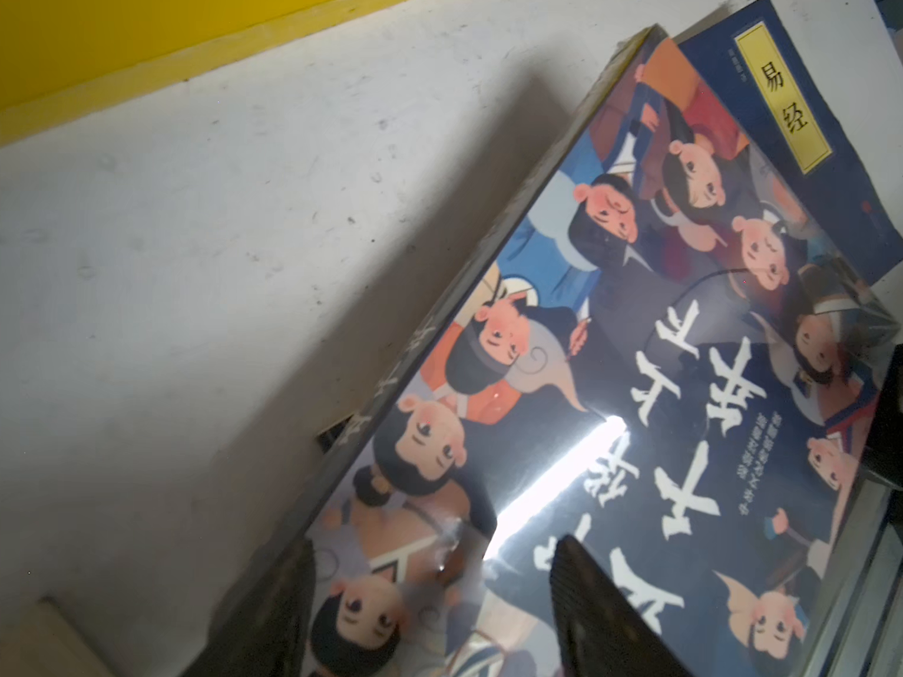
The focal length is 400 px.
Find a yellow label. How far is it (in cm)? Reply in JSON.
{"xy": [794, 117], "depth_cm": 25.2}
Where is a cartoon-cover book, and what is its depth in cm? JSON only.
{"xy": [629, 392], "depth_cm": 12.8}
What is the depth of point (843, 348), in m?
0.17
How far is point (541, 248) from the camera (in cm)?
12.2
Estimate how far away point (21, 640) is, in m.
0.09
